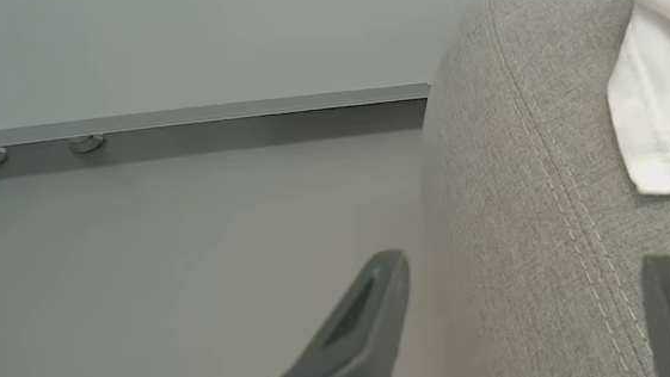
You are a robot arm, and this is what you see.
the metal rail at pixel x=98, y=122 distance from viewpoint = 725 mm
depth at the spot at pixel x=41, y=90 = 697 mm
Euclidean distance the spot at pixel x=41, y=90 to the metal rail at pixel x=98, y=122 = 59 mm
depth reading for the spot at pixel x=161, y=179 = 758 mm
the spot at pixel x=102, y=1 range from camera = 628 mm
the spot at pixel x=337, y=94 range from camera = 701 mm
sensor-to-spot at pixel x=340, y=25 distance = 642 mm
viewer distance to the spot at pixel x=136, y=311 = 624 mm
